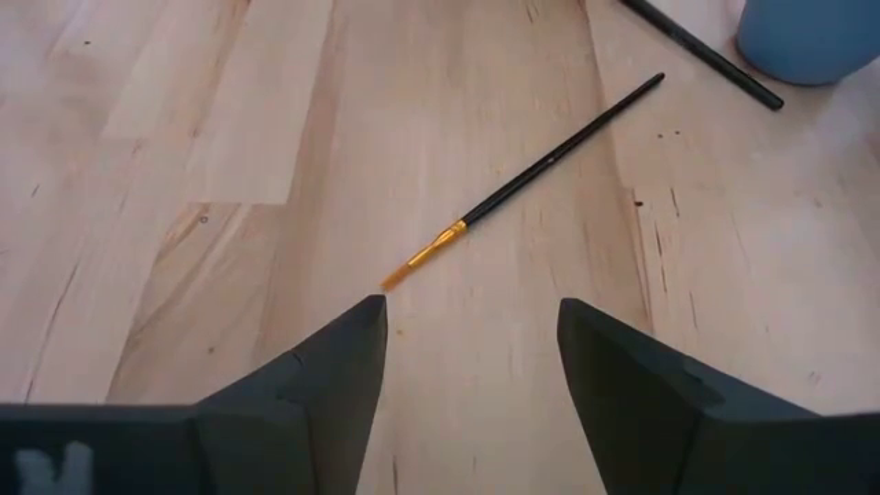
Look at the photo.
### From the camera's view, does putting your hand on the right side of the blue cup and pushing move the blue cup toward the thin black paintbrush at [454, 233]?
yes

### To tow the blue cup closer to the centre of the photo, which side of it should the rope be tied to, left or right?
left

### Rejecting the object shown higher in the frame, which of the thin black paintbrush or the blue cup would be chosen?
the thin black paintbrush

